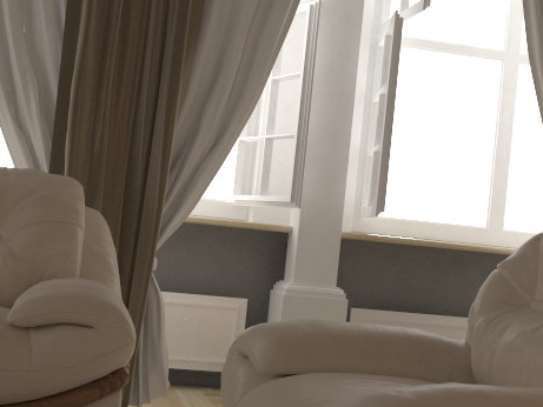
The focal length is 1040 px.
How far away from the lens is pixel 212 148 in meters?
4.33

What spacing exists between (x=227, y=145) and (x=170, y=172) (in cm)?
26

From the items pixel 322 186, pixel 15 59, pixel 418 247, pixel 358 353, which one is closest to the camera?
pixel 358 353

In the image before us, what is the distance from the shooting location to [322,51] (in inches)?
186

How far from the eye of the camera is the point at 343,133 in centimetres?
475

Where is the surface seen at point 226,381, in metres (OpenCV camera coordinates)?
(-0.11, 0.42, 2.48)

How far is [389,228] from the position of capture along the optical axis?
5277 mm

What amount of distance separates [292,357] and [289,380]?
129 mm

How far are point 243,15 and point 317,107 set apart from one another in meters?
0.65

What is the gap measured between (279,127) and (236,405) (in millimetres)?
2830

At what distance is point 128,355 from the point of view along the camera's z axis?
284 centimetres

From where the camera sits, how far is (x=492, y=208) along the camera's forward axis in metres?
5.39

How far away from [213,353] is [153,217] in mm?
1027

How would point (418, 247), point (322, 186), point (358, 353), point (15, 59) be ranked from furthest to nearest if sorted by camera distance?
point (418, 247), point (322, 186), point (15, 59), point (358, 353)

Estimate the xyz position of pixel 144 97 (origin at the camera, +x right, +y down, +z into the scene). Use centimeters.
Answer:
(-50, -42, 415)

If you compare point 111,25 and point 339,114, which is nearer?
point 111,25

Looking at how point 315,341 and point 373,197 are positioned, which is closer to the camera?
point 315,341

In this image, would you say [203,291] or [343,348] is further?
[203,291]

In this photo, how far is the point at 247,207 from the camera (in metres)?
5.15

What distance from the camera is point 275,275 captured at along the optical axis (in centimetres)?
505

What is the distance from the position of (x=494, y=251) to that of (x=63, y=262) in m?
2.41

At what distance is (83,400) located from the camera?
2.81 m

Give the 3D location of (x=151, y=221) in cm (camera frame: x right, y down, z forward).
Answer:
(-47, 7, 411)
